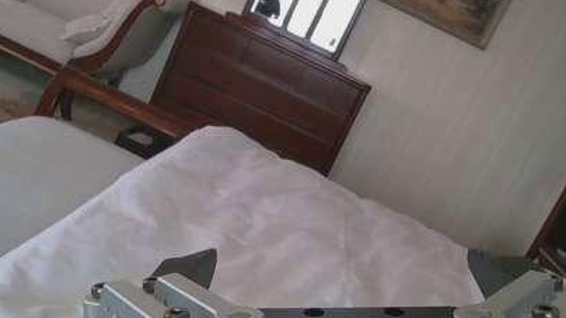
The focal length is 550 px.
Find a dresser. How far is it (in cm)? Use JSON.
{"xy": [234, 73], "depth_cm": 328.5}
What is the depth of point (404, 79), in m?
3.714
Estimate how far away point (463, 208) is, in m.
3.854
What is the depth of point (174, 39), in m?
3.287
